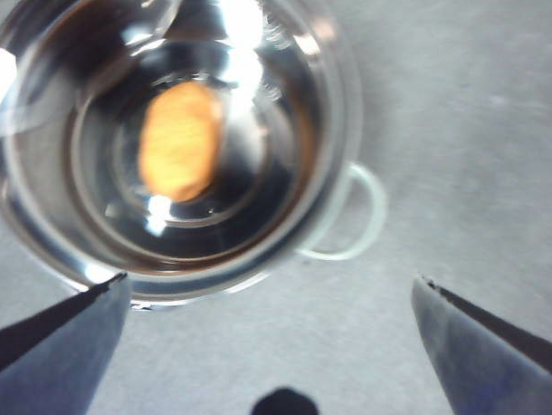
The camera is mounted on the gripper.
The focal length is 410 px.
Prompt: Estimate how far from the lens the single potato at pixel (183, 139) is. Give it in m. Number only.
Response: 0.287

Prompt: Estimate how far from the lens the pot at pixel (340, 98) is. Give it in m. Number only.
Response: 0.277

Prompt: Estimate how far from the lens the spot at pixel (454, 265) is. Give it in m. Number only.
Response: 0.401

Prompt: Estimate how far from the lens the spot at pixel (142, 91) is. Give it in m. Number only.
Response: 0.347

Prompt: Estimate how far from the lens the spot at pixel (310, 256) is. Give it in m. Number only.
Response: 0.395

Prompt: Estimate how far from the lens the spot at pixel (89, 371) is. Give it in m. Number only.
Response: 0.102

